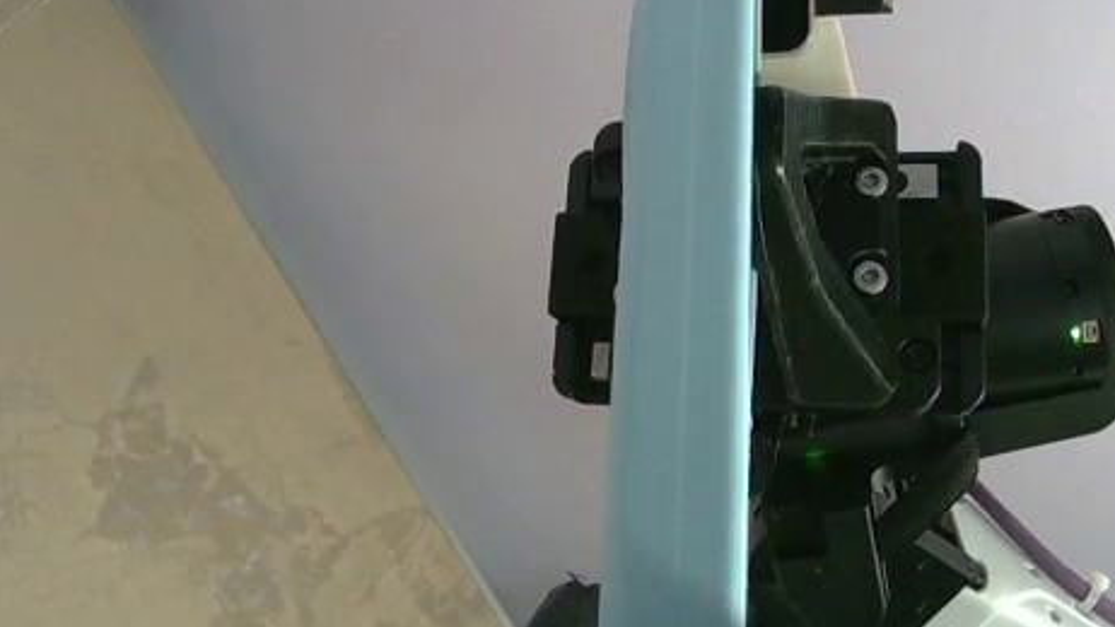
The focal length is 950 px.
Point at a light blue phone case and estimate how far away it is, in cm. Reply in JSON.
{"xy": [676, 563], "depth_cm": 7.6}
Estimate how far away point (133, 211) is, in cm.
58.7
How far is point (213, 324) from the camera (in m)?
0.601
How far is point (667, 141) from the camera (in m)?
0.083
